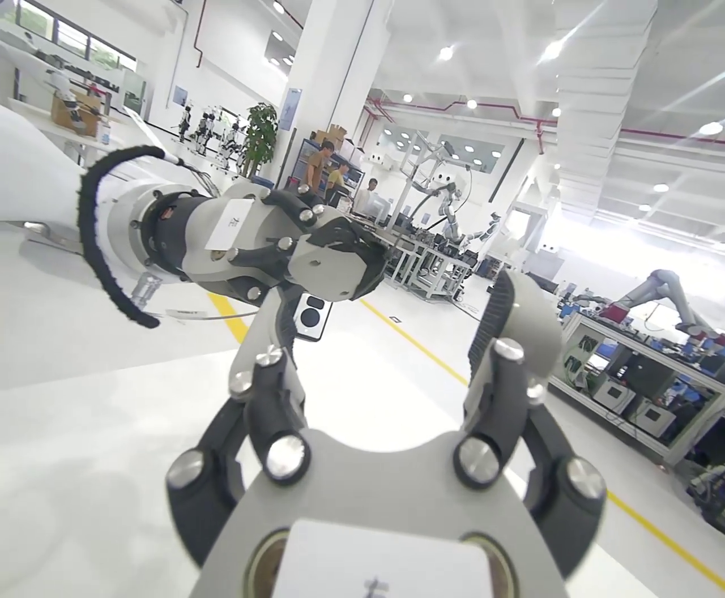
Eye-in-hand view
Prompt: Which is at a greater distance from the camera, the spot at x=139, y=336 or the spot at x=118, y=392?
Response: The spot at x=139, y=336

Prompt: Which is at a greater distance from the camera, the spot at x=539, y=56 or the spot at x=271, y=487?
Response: The spot at x=539, y=56

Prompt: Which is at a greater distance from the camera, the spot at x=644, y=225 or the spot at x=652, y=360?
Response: The spot at x=644, y=225

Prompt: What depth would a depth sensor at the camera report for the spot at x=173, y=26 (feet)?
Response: 16.3 feet

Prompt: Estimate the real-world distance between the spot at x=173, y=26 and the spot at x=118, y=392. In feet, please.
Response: 26.0 feet

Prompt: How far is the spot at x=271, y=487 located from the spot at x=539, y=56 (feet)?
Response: 18.8 feet

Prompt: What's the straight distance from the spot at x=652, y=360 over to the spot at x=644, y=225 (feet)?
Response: 14.8 feet

